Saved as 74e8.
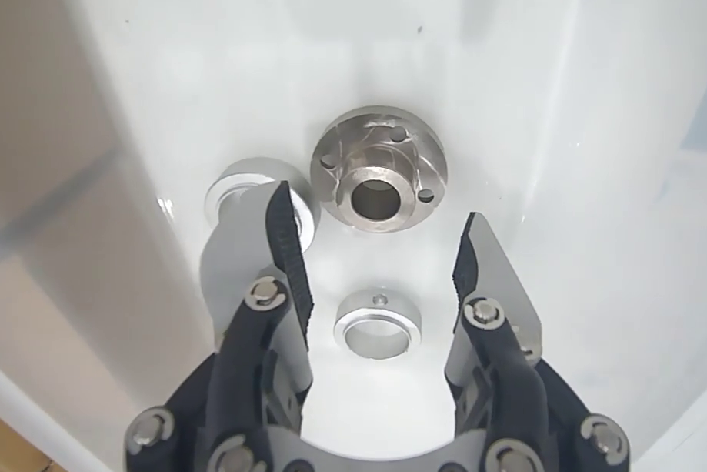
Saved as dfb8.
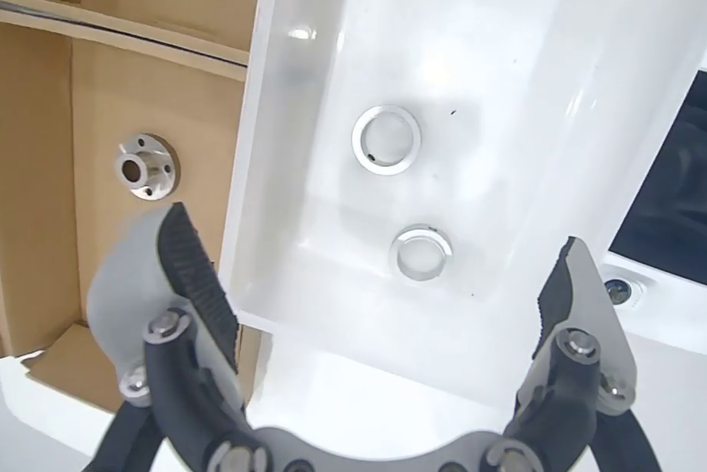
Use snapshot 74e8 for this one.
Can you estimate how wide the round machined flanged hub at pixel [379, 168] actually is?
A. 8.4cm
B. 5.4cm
B
